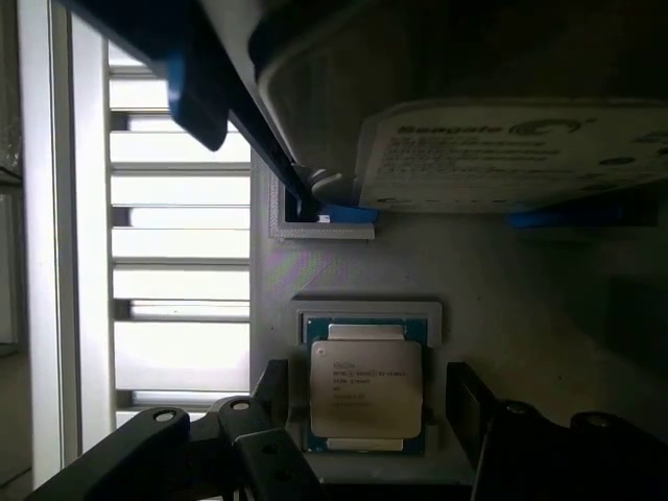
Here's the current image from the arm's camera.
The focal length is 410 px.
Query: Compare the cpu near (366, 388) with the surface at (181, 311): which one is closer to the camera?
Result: the cpu near (366, 388)
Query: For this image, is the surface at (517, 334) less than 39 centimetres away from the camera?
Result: yep
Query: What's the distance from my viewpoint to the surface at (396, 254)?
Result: about 16.2 centimetres
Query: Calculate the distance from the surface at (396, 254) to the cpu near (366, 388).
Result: about 5.3 centimetres
